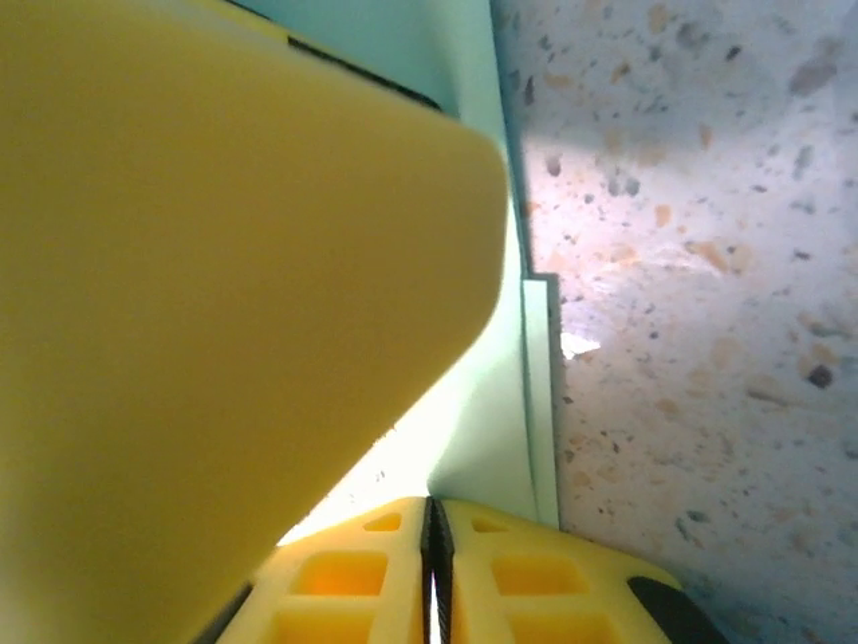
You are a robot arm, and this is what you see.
- Is the paper near [496, 403] less than 2 inches from where the fingers end?
a: Yes
b: No
- a: Yes
